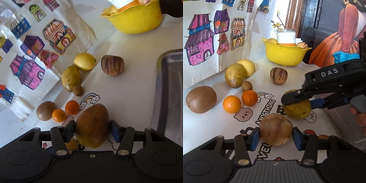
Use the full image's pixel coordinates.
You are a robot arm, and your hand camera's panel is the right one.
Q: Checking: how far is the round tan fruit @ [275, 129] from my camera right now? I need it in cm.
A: 13.3 centimetres
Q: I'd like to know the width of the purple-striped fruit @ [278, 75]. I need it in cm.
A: 4.9 centimetres
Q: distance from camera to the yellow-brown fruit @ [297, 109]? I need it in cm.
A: 18.2 centimetres
